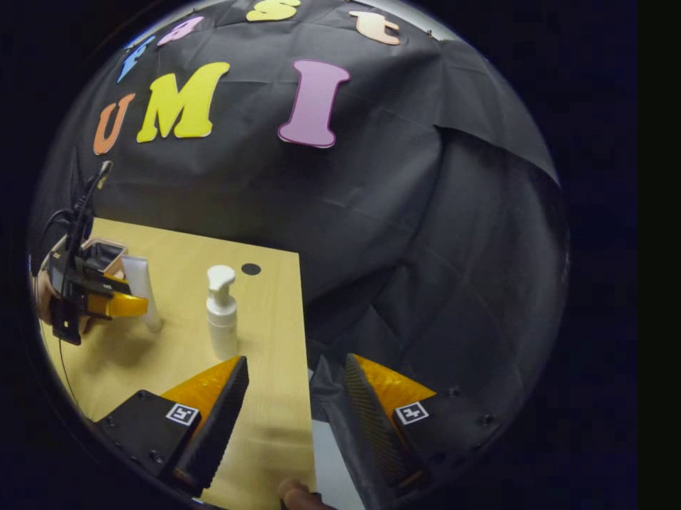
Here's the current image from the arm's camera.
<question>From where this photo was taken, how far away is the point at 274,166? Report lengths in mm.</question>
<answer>It's roughly 641 millimeters from the lens.</answer>
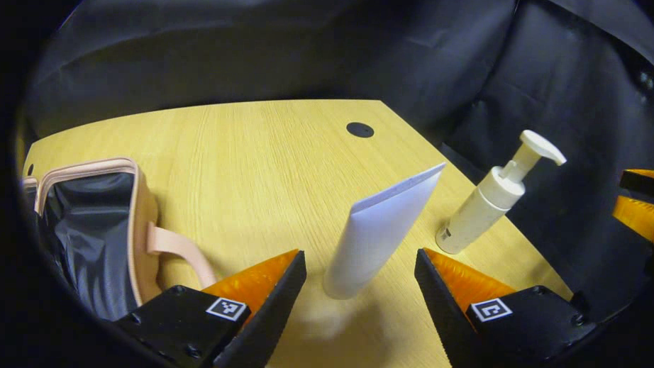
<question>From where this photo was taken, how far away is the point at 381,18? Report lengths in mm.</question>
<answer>It's roughly 316 millimeters from the lens.</answer>
